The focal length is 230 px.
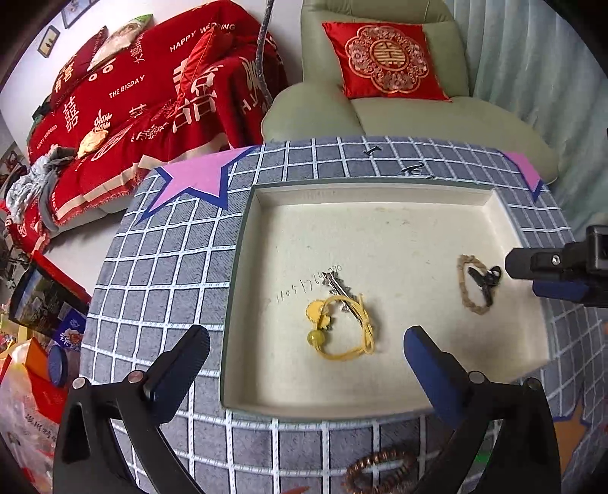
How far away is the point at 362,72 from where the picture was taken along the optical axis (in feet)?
1.962

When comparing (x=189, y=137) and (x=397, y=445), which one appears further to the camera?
(x=189, y=137)

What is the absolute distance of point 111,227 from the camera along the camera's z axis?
3.424 feet

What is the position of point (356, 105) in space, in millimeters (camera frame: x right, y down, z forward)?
(160, -495, 624)

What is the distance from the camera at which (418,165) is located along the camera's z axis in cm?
28.0

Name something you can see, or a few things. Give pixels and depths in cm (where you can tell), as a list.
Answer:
- pale armchair [399,113]: 56.9 cm
- yellow cord bracelet [361,323]
- silver pin [339,286]: 20.0 cm
- cream tray [236,304]: 18.0 cm

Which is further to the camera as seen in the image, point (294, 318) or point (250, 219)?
point (250, 219)

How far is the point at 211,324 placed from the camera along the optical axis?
0.651 feet

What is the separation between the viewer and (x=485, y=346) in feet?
0.516

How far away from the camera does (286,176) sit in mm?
288

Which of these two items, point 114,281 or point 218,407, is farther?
point 114,281

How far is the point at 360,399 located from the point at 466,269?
0.527 feet

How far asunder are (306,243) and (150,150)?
32.54 inches

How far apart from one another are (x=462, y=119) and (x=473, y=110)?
163 millimetres

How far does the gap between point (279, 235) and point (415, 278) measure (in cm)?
14.0

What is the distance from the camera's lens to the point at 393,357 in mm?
168

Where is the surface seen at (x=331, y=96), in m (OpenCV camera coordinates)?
(0.073, -0.491, 0.577)

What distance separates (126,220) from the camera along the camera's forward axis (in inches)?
11.26
